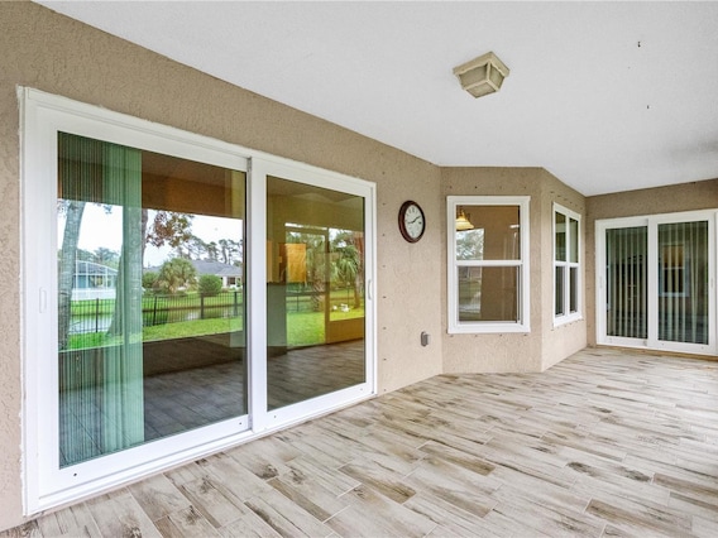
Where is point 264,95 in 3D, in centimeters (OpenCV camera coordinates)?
(-68, -126, 279)

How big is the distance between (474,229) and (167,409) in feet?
11.8

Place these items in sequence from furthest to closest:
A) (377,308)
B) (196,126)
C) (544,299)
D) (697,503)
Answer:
1. (544,299)
2. (377,308)
3. (196,126)
4. (697,503)

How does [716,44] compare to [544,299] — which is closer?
[716,44]

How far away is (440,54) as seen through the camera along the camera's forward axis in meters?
2.23

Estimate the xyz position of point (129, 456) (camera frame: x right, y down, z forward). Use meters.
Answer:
(-1.30, 1.07, 2.22)

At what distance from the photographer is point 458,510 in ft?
6.15

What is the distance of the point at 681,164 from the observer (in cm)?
426

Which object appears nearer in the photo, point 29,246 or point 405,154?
point 29,246

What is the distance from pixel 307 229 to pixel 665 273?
210 inches

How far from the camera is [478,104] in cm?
285

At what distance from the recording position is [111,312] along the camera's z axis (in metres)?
2.19

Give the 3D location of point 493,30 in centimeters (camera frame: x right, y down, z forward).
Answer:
(72, -127, 200)

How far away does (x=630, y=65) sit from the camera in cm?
229

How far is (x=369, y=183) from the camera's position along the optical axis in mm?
3592

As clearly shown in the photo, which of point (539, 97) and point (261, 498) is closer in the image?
point (261, 498)

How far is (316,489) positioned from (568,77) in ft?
9.77

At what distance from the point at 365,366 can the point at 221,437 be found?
1415 mm

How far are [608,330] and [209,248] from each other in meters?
5.99

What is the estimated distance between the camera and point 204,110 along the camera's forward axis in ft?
8.22

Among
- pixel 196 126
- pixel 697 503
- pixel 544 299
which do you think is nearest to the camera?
pixel 697 503

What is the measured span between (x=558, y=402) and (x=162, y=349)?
324 cm

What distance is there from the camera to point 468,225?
452 centimetres
